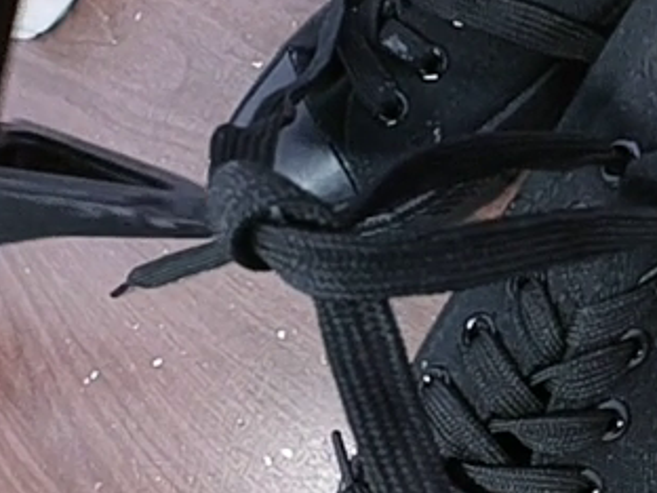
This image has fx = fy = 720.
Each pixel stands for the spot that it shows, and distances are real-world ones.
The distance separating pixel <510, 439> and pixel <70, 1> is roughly 16.3 inches.
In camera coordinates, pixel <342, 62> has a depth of 7.8 inches.
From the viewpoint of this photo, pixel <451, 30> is 7.1 inches away.
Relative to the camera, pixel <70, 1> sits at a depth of 17.3 inches.
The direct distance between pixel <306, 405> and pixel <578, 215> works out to 6.3 inches.
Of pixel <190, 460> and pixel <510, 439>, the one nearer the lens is pixel <510, 439>.
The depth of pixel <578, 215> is 3.9 inches.
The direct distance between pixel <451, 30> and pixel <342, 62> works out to 1.3 inches.
